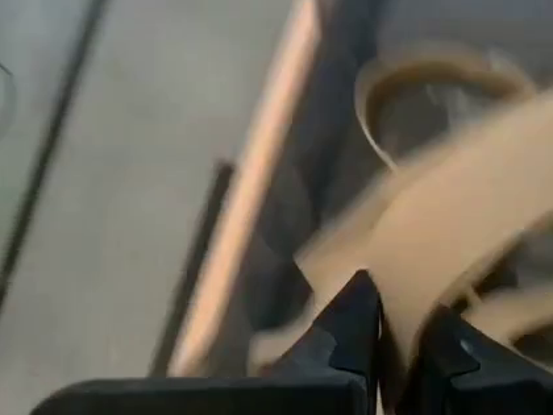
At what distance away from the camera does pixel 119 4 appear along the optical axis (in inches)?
60.61

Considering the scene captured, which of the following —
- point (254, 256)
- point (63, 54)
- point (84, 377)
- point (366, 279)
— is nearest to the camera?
point (366, 279)

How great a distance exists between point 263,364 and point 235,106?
116.8cm

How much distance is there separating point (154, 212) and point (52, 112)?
600 millimetres

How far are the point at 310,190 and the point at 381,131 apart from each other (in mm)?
38

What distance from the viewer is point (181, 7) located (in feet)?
4.644

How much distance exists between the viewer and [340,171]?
0.177 m

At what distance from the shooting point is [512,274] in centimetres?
13.7

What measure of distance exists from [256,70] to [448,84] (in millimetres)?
1140

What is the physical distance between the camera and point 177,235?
1.280 meters

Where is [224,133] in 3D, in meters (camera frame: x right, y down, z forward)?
(-0.143, -0.210, 1.259)

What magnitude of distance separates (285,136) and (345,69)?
3.8 cm

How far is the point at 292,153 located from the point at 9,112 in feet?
6.014

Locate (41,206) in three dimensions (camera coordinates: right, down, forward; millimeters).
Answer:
(-777, -3, 1549)

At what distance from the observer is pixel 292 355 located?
65 mm

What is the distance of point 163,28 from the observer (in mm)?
1432

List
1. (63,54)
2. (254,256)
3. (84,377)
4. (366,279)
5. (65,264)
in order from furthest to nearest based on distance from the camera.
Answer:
(63,54), (65,264), (84,377), (254,256), (366,279)

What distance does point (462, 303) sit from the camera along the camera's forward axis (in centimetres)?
13.5

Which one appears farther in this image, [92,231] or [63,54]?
[63,54]

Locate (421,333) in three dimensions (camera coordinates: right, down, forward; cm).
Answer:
(2.4, 2.1, 6.9)

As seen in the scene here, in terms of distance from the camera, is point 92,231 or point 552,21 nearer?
point 552,21

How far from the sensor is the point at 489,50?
0.562 feet
